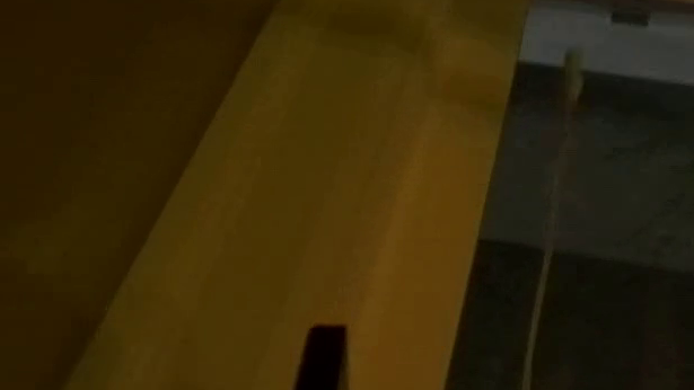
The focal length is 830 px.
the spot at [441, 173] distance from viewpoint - 49cm
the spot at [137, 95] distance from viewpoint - 52cm
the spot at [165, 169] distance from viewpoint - 47cm
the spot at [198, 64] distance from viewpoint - 54cm
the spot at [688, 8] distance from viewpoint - 65cm
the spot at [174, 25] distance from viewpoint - 57cm
